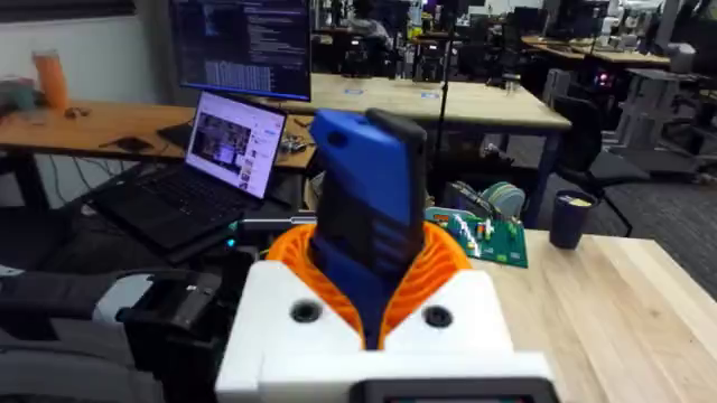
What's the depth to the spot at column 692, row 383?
55.0 cm
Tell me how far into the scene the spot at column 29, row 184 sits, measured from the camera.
188.2 cm
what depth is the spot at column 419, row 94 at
254.4 cm
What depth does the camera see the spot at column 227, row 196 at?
96.5 cm
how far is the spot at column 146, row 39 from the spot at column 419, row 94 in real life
197.8 cm
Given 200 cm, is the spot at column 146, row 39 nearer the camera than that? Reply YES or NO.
NO
